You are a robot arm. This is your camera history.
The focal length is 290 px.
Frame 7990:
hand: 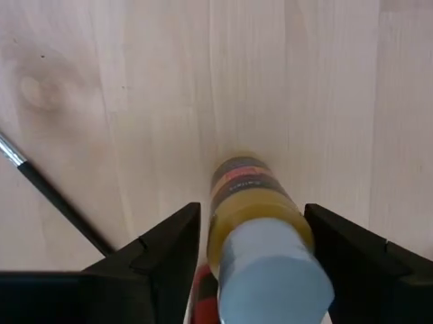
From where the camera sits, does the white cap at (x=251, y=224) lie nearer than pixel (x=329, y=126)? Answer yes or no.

yes

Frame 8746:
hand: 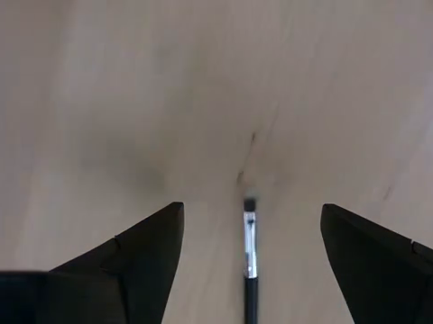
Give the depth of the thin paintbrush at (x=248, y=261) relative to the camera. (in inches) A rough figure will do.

5 inches

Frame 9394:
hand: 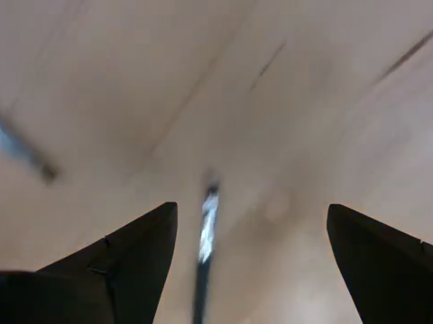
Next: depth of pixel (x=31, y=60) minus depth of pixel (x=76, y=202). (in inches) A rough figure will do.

-1 inch

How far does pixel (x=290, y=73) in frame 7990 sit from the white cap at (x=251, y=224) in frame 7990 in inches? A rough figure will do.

4 inches

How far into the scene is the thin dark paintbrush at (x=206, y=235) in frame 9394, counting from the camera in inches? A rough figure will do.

5 inches

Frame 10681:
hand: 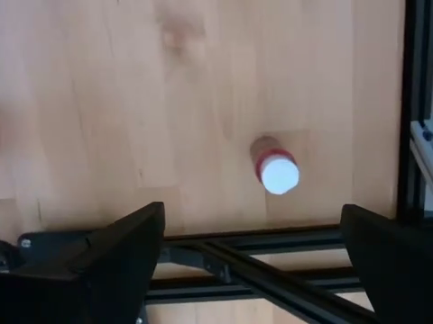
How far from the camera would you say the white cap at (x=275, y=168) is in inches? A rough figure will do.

8 inches

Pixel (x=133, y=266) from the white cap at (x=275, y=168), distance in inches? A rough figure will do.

6 inches

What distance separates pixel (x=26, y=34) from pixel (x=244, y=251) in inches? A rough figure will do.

12 inches

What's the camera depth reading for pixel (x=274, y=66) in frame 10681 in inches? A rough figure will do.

11 inches

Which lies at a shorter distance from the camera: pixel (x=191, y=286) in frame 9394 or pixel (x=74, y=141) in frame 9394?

pixel (x=74, y=141) in frame 9394

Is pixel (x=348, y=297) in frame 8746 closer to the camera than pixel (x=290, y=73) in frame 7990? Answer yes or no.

yes

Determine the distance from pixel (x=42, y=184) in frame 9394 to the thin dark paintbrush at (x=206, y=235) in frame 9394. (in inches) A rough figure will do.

3 inches

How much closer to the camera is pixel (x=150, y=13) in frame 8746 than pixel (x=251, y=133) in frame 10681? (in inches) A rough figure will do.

8 inches

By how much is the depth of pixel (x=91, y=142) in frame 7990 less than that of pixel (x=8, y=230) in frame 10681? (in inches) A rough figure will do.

7 inches

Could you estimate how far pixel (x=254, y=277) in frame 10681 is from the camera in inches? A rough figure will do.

10 inches

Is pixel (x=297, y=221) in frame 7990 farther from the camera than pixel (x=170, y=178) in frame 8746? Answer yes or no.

no

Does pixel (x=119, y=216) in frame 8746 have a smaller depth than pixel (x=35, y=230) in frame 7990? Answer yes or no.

yes

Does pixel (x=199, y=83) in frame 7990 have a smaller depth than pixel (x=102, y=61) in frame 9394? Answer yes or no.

no

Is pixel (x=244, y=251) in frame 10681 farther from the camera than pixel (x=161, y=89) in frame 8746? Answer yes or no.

yes

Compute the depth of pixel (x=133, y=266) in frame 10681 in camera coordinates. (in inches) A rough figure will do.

3 inches

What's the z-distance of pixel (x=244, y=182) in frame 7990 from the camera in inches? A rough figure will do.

4 inches

